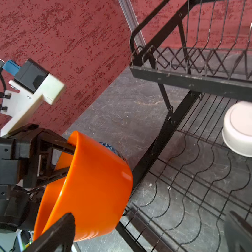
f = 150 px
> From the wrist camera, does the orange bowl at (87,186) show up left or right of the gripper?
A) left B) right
A)
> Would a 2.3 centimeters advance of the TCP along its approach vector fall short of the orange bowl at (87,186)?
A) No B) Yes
B)
